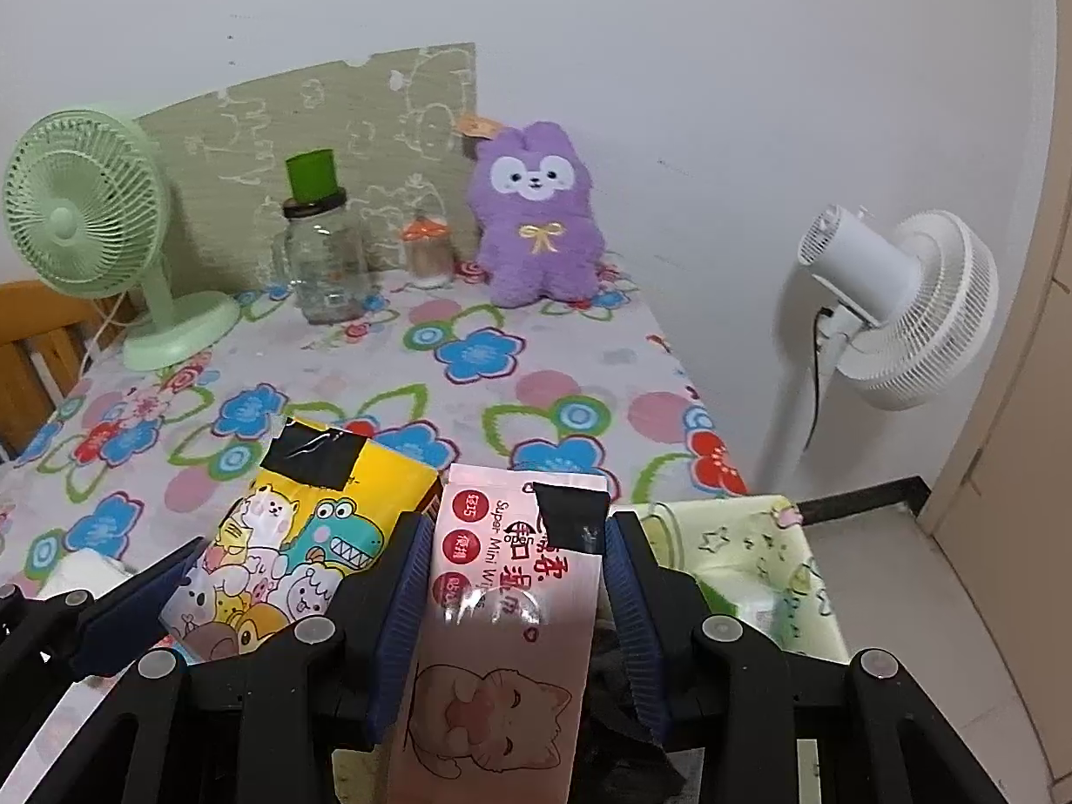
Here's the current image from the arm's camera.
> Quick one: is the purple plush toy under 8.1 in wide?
yes
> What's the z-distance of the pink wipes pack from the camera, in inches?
4
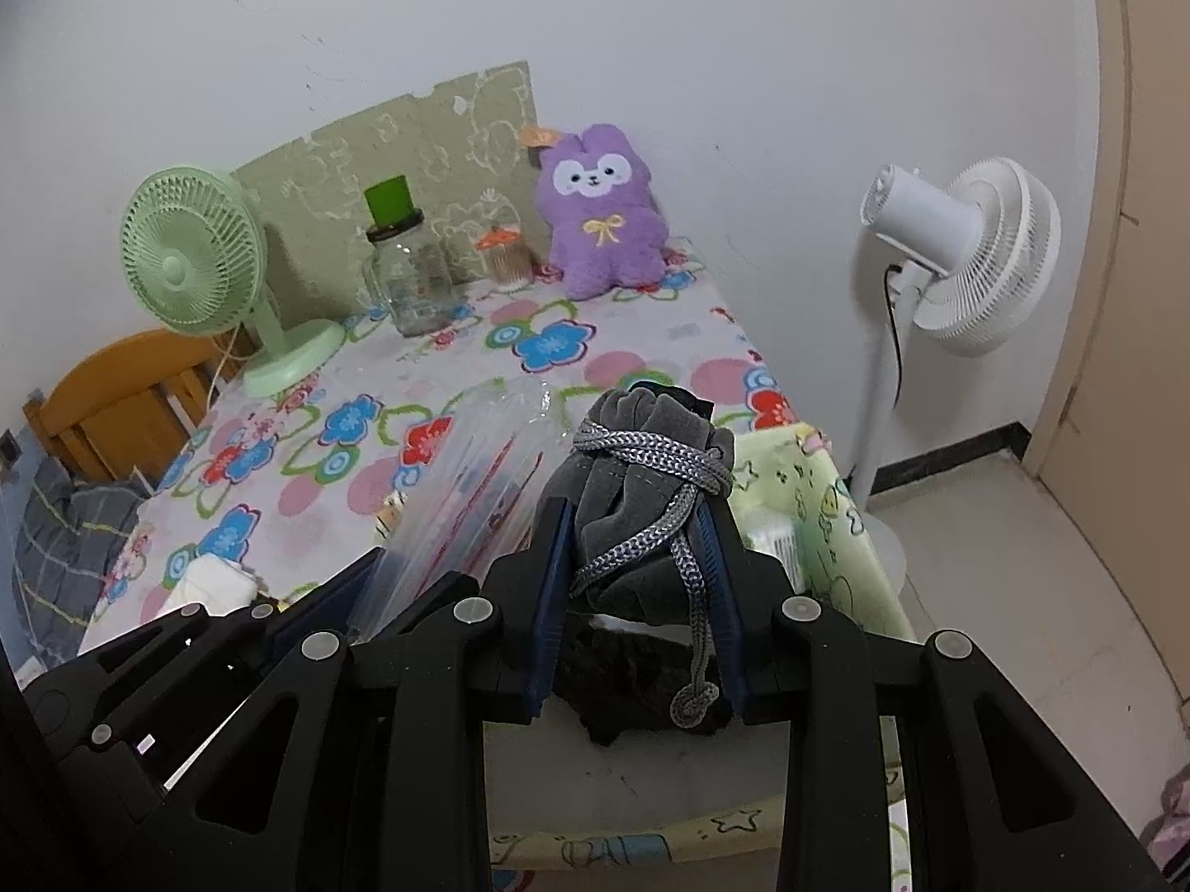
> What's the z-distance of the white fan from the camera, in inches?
21
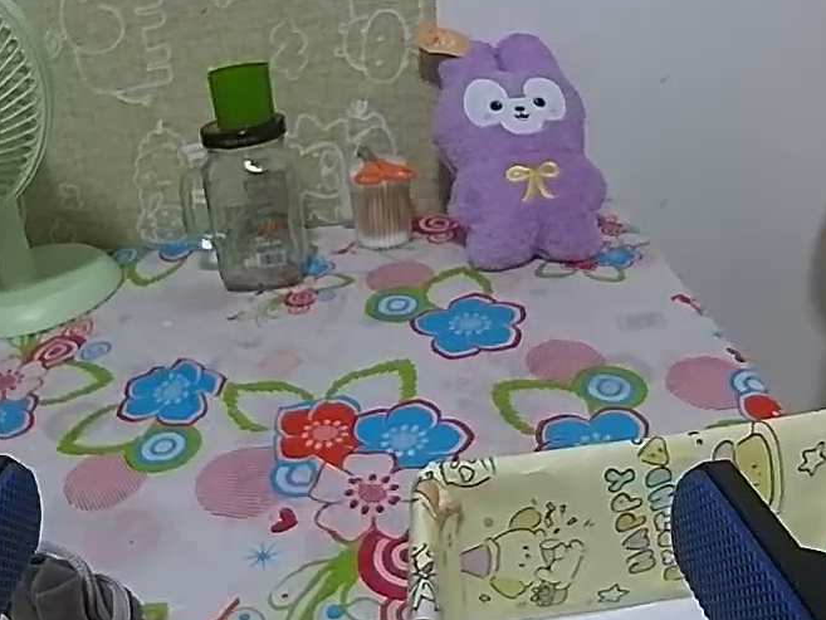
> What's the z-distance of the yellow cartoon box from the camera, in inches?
11
